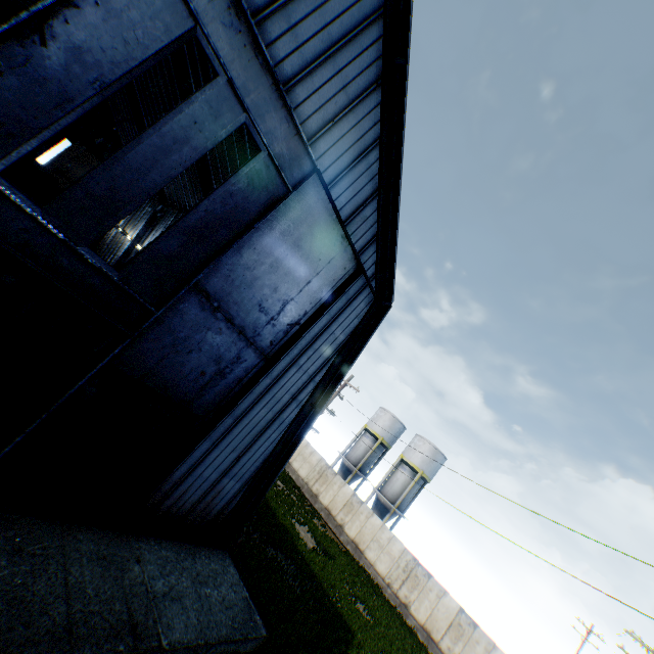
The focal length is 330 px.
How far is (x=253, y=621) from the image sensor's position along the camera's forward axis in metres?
10.1

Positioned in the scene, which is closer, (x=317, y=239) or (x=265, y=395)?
(x=317, y=239)

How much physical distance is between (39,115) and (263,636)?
45.7ft

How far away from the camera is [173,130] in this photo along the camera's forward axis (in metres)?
6.36

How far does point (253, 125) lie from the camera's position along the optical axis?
723 centimetres

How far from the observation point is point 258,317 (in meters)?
9.48

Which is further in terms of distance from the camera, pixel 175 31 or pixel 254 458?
pixel 254 458

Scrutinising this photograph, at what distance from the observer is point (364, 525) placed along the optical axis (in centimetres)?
2841

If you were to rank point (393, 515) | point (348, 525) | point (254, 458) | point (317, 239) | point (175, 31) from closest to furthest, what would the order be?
point (175, 31) → point (317, 239) → point (254, 458) → point (348, 525) → point (393, 515)

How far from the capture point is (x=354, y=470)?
37.6 m

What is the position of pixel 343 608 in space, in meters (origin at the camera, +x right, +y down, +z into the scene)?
(0.87, 14.45, 16.78)

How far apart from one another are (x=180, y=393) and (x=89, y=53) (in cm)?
718

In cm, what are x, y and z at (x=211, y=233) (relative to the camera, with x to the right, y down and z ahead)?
(-269, -216, 757)

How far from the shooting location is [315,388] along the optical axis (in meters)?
12.3

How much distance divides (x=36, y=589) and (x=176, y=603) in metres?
3.51

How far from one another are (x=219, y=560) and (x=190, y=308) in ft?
30.1

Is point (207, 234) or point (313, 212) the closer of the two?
point (207, 234)

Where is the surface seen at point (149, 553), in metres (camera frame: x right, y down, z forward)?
(-4.94, 6.31, 9.12)

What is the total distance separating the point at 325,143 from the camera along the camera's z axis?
8.70m

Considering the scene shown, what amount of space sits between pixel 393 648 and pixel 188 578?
50.4 ft

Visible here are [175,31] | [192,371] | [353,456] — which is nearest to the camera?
[175,31]

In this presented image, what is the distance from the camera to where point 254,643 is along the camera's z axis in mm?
9836

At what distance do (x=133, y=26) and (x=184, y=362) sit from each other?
673 centimetres
